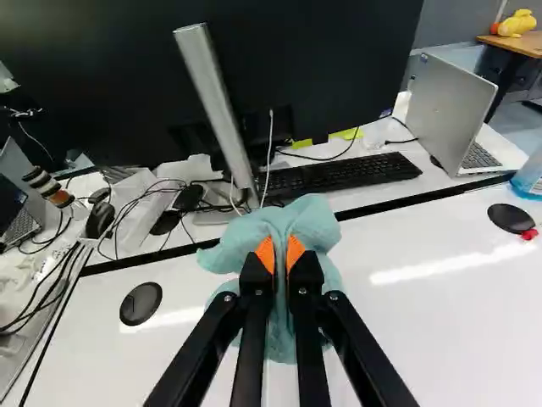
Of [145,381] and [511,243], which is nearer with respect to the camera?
[145,381]

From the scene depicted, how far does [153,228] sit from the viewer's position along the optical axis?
1.777ft

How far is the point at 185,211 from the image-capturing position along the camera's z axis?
56.3 centimetres

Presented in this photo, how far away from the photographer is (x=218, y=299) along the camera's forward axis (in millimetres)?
123

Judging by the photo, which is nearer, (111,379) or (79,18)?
(79,18)

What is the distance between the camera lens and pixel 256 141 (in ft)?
1.616

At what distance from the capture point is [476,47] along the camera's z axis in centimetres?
172.3

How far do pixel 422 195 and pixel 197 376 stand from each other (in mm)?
593

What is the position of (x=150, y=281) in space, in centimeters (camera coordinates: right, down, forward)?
(-28.2, 15.4, 44.4)

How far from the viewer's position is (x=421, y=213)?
47.5 centimetres

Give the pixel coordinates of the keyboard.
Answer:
[343, 175]

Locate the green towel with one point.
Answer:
(313,227)

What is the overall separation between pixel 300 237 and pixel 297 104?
35.9 centimetres

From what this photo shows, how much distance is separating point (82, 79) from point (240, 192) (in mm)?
346

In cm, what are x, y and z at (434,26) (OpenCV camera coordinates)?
(126.3, -150.4, 158.6)

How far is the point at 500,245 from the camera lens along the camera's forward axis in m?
0.397

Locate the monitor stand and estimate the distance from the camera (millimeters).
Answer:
(216, 102), 317 millimeters

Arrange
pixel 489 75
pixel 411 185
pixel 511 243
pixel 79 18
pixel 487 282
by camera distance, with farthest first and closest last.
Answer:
1. pixel 489 75
2. pixel 411 185
3. pixel 511 243
4. pixel 487 282
5. pixel 79 18

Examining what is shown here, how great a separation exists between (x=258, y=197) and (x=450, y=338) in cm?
45.1

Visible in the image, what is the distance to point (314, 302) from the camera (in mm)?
123

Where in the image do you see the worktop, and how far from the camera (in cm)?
(423, 315), 33.6 cm
